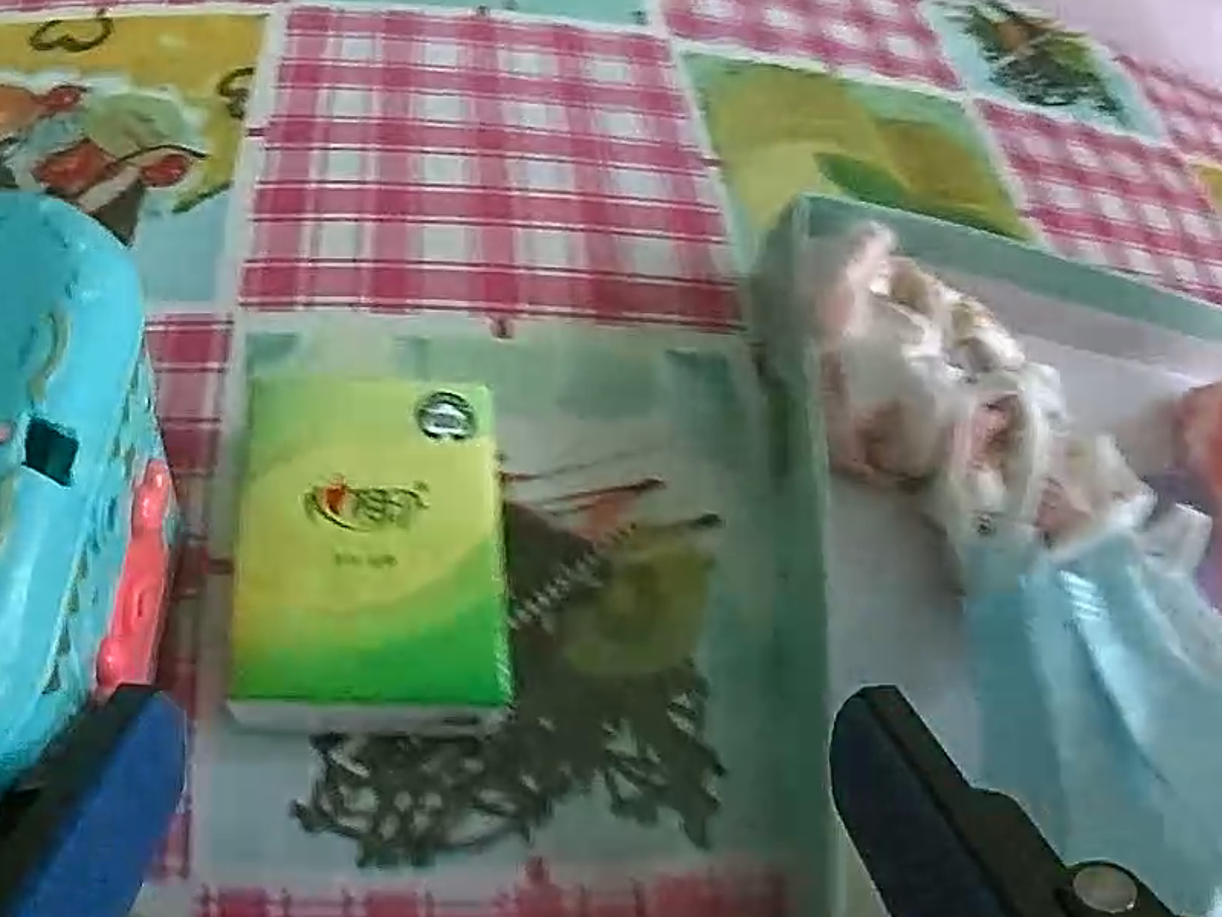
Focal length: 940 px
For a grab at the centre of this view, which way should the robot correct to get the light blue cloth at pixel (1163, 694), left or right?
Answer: Right.
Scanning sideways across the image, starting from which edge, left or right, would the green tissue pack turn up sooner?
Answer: Left.
